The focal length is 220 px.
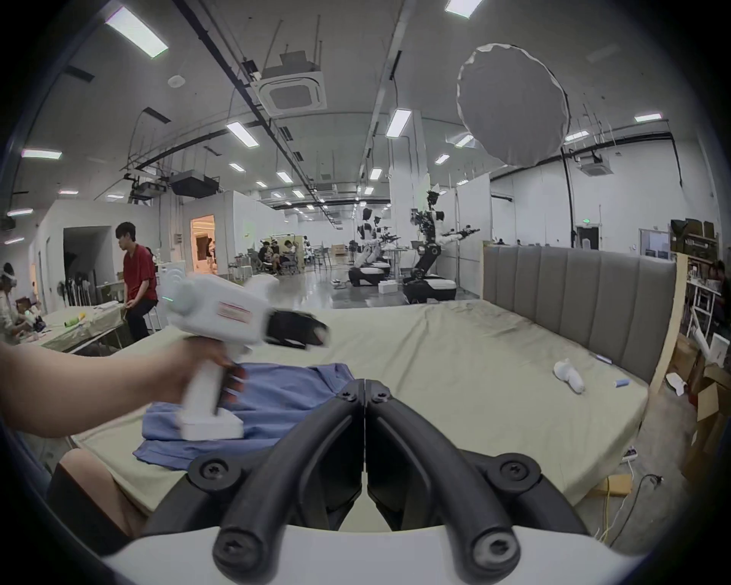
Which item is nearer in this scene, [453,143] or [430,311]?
[430,311]

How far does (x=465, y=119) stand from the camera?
1116 mm

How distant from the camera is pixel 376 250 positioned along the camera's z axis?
4.356m

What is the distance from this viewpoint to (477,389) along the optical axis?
0.456 m

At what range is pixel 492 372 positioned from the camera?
1.688ft

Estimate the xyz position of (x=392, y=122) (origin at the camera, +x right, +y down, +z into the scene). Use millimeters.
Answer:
(566, -3569, 3617)

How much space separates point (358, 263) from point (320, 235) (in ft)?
13.181

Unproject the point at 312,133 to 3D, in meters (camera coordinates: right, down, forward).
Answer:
(-1.870, -5.692, 6.215)

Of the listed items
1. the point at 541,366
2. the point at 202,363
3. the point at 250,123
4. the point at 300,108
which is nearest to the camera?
the point at 202,363

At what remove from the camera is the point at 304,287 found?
4646 mm

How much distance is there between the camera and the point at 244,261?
6.328m

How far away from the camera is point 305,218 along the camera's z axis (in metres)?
7.726

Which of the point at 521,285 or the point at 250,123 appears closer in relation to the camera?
the point at 521,285

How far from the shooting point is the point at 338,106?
15.944 feet

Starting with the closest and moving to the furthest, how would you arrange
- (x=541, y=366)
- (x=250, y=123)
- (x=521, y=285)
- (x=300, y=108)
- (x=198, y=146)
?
(x=541, y=366), (x=521, y=285), (x=300, y=108), (x=250, y=123), (x=198, y=146)

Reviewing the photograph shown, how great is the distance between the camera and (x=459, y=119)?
17.255 ft

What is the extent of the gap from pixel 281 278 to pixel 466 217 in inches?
204.64

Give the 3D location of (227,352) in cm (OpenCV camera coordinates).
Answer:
(-16.6, 7.1, 22.2)

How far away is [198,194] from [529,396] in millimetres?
8742

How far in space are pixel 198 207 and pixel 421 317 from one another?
28.028ft

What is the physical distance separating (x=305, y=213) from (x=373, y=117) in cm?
440.4

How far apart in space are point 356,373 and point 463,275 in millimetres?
3333

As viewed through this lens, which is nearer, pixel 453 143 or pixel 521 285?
pixel 521 285
